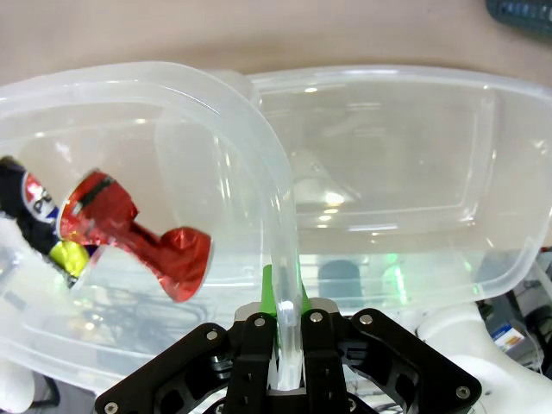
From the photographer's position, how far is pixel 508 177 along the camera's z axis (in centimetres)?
29.3

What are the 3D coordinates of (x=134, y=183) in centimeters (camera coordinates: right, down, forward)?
(-15.6, -3.3, 32.2)

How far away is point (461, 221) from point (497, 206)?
0.053 m

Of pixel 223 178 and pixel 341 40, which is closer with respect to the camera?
pixel 341 40

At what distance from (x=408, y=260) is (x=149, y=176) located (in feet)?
1.032

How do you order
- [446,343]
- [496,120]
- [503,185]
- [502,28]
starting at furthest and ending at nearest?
[446,343] → [503,185] → [496,120] → [502,28]

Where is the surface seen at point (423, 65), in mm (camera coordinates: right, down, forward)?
(136, -136, 245)

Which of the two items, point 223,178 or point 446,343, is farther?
point 446,343

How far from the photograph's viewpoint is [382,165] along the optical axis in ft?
0.994

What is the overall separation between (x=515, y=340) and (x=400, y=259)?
4.678 feet

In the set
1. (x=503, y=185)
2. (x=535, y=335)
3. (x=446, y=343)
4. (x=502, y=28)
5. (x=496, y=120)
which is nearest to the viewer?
(x=502, y=28)

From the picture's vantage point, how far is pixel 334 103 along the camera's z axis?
0.899 ft

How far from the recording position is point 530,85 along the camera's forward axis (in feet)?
0.766

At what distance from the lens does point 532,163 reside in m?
0.278

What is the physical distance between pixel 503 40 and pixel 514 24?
24 mm

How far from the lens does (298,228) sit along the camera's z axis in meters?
0.351

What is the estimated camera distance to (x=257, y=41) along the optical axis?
0.247 metres

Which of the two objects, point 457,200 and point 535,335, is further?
point 535,335

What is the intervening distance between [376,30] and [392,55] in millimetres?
27

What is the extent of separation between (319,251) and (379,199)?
3.74 inches

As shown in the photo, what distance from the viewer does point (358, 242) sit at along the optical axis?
0.357 m

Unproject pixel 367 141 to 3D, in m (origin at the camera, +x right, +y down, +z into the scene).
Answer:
(0.089, -0.070, 0.291)

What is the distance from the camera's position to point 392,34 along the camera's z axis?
0.233m
